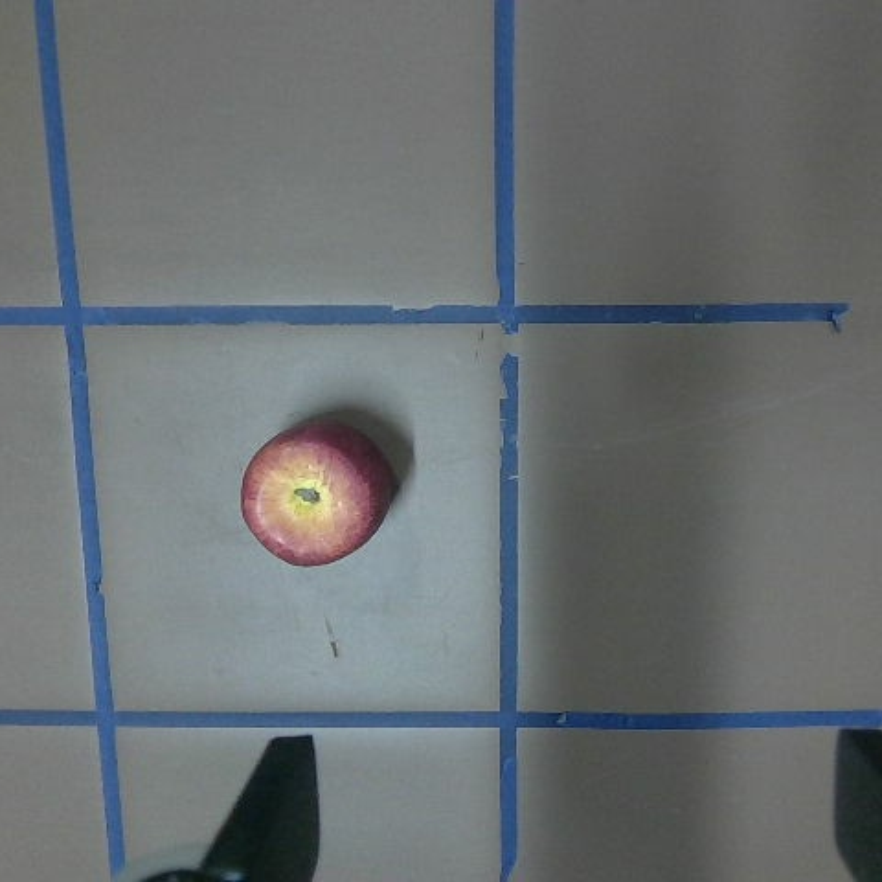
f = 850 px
- I need the distance between the fingertips and the red apple near (318, 493).
- 282 millimetres
